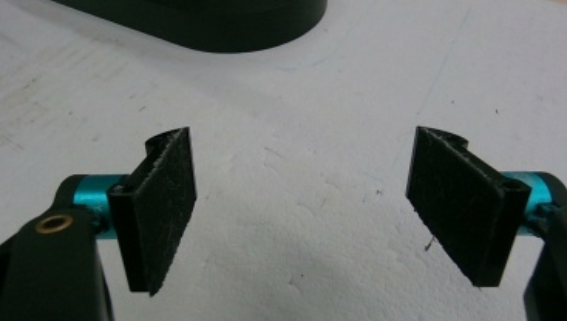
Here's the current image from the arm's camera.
For this image, determine the depth of pixel 366,277. I need it in centimetres. Around 14 cm
How much farther from the camera is pixel 87,65 than pixel 515,155 in centimetres? Around 5 cm
How far into the scene is pixel 280,236, counting from the camera in centimetres? Around 15 cm
Which one is closer to the lens, pixel 210,260 or pixel 493,266, in this image? Pixel 493,266
